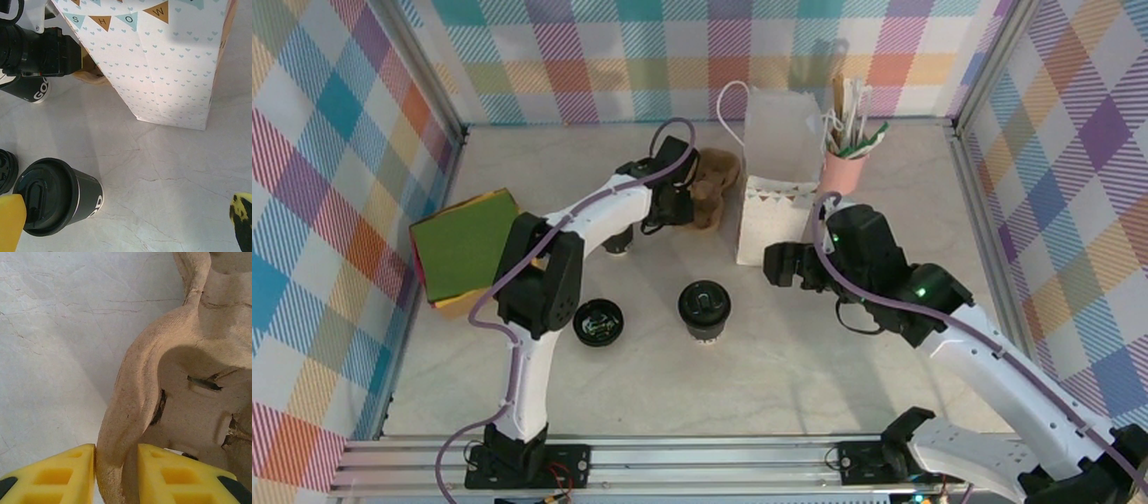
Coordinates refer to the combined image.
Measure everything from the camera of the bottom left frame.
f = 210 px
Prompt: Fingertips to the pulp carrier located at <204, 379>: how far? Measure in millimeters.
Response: I'd put it at 73 mm.

